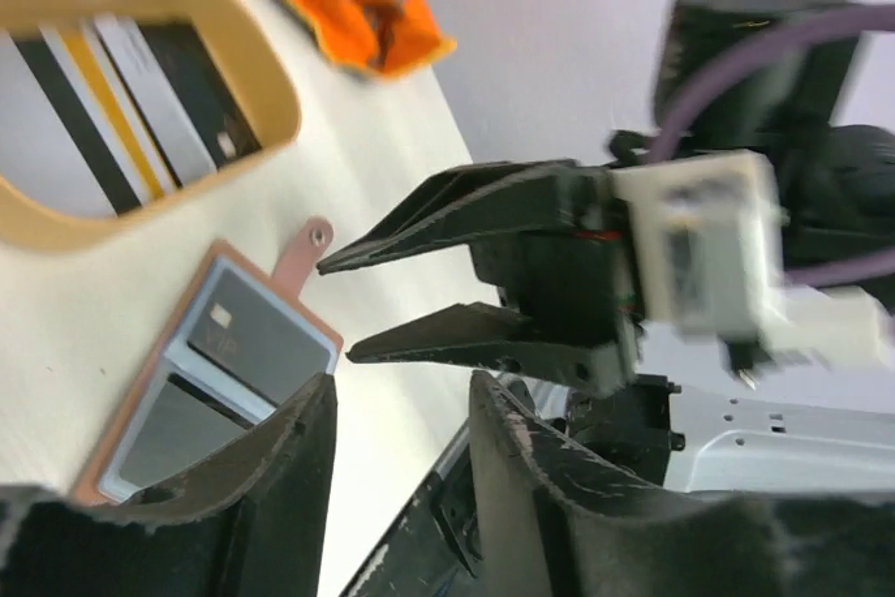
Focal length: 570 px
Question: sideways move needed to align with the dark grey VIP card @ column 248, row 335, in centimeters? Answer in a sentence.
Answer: My estimate is 8.4 centimeters to the left.

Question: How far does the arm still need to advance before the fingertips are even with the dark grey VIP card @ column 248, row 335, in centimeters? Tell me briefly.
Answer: Around 10.4 centimeters forward.

